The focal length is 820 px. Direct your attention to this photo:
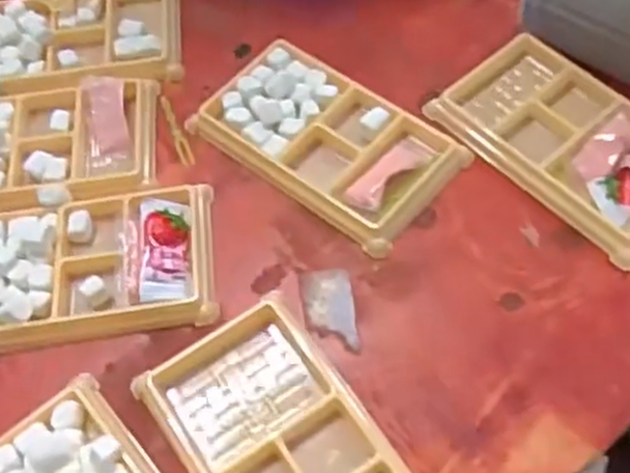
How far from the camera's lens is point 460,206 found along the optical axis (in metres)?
0.41

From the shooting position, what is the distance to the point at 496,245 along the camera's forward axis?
403 mm

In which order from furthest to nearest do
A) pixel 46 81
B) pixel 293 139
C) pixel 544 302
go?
pixel 46 81 → pixel 293 139 → pixel 544 302

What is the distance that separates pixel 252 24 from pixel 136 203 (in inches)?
5.96

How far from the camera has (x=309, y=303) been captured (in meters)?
0.40

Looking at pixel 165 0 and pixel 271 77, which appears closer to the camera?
pixel 271 77

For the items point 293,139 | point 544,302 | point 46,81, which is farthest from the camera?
point 46,81

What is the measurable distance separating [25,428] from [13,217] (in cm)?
11.6

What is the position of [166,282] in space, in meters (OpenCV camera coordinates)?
(-0.071, 0.022, 0.398)

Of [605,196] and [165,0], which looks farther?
[165,0]

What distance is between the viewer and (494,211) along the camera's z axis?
0.41 m

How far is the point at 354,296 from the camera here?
1.304 feet

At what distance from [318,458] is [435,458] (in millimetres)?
51

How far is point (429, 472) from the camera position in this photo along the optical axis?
1.141 feet

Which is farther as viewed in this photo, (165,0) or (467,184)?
(165,0)

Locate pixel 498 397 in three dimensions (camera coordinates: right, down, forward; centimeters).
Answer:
(8.2, 7.2, 36.5)

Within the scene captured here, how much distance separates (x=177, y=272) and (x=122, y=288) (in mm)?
27

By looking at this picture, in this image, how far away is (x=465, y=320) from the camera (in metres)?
0.39

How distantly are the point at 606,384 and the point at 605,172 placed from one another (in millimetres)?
108

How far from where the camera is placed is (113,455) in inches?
13.80

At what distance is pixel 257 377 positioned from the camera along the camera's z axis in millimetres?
382

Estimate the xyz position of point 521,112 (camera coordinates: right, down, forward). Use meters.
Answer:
(0.111, -0.067, 0.439)
